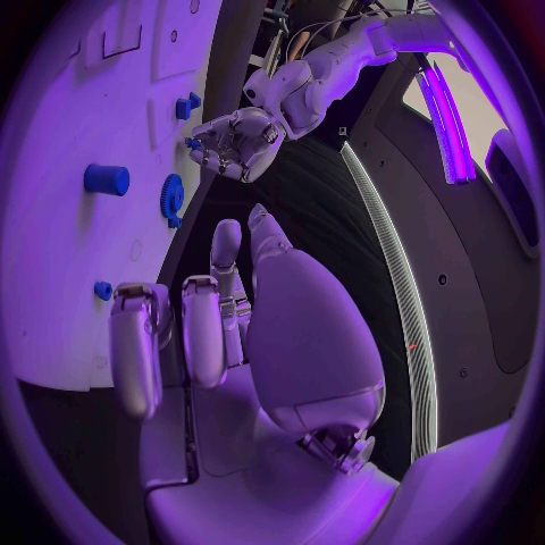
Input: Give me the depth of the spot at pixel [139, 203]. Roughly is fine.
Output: 140 millimetres, roughly.
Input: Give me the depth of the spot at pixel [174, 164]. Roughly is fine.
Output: 199 millimetres, roughly.
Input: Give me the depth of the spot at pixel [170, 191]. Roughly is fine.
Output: 198 millimetres, roughly.
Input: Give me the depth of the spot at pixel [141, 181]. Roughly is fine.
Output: 131 millimetres, roughly.
